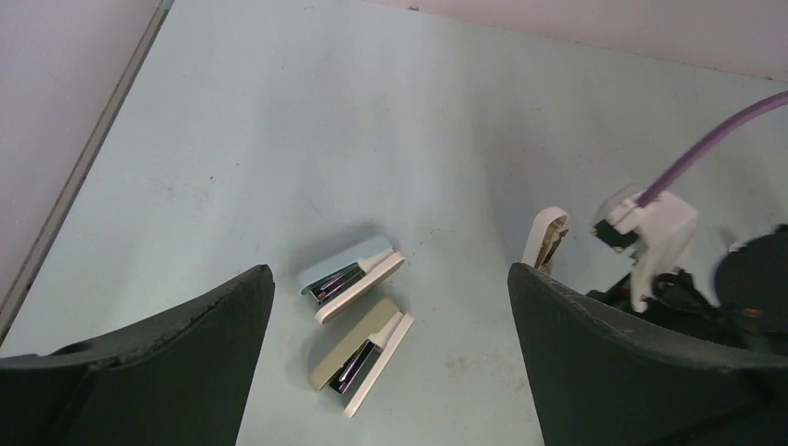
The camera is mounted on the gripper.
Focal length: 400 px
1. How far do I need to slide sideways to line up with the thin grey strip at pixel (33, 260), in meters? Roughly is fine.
0.34 m to the left
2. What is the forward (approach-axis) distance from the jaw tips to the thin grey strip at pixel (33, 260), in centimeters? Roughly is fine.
13 cm
